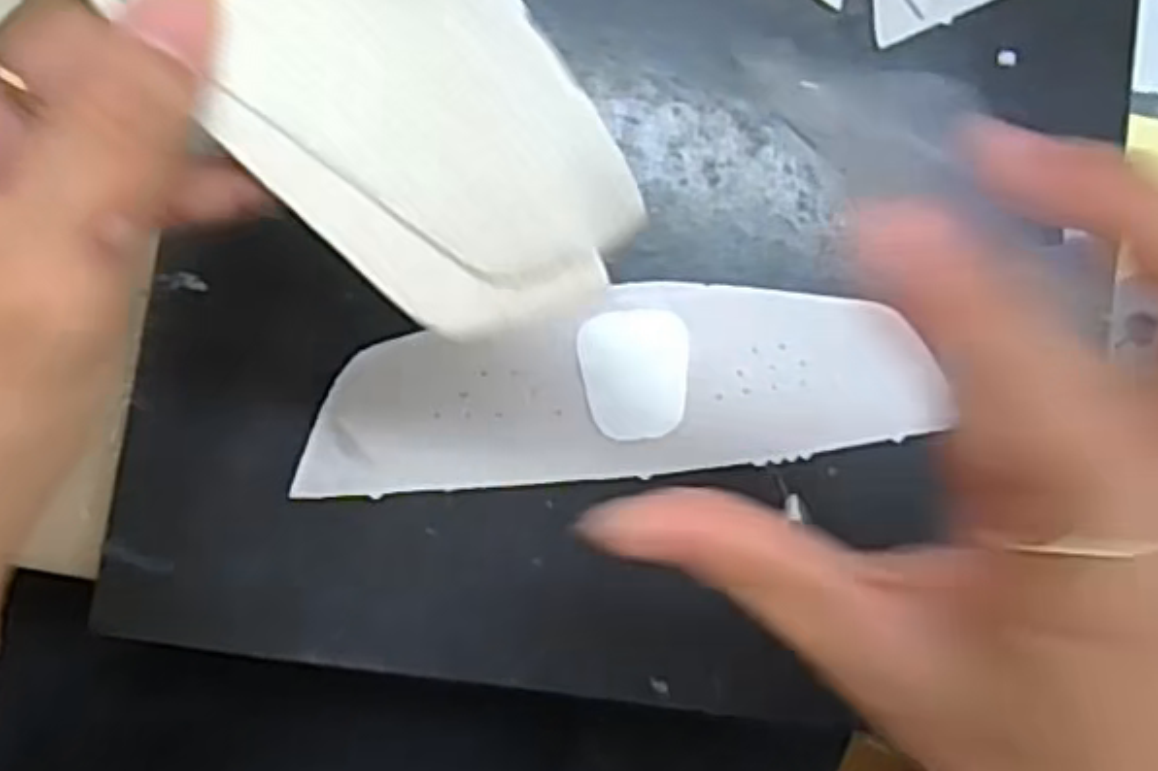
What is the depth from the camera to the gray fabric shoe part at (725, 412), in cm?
33.9
